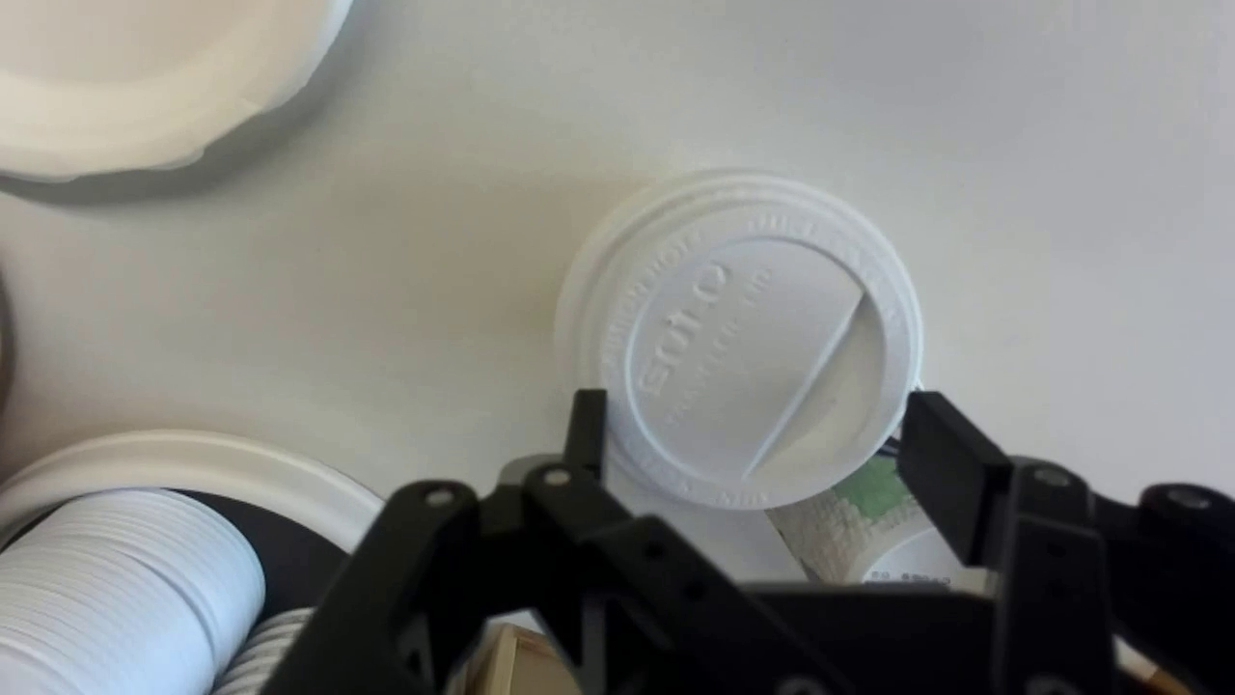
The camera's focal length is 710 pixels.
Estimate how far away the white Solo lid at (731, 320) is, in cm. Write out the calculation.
Physical size ≈ 8.6 cm
Opposite edges: (649, 191), (834, 483)
Apparent size = √((834 − 649)² + (483 − 191)²) = 346 px
Distance = focal length × physical size / apparent size = 710 × 8.6 / 346 = 17.6 cm
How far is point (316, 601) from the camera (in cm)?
31.5
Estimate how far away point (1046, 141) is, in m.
0.279
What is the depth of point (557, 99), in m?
0.266
